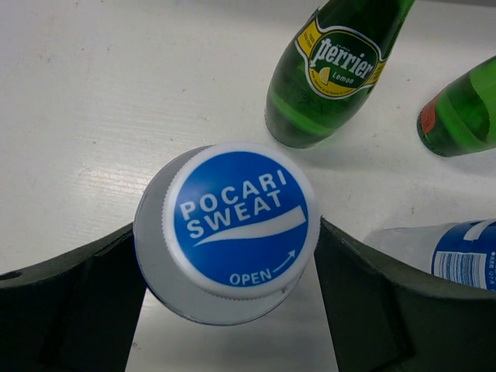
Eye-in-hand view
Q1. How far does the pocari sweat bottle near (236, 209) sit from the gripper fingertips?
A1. 6.1 cm.

